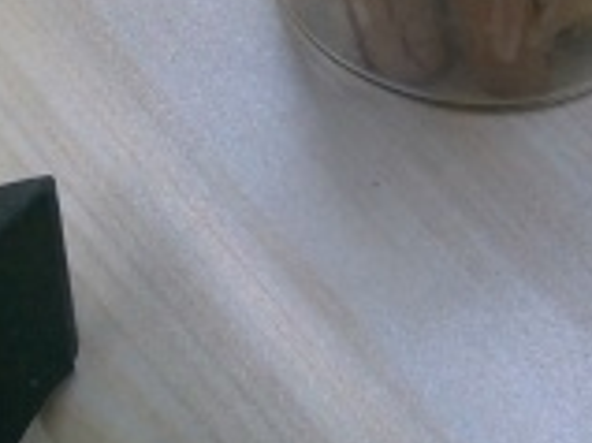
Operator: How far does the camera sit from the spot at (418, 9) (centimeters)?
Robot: Estimated at 9.3 cm.
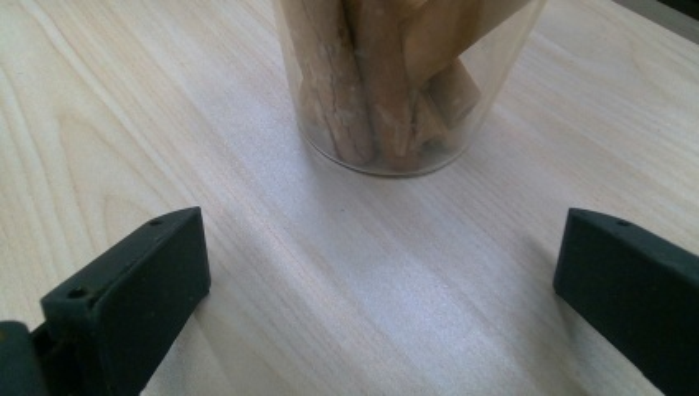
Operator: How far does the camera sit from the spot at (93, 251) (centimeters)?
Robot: Estimated at 10.0 cm.
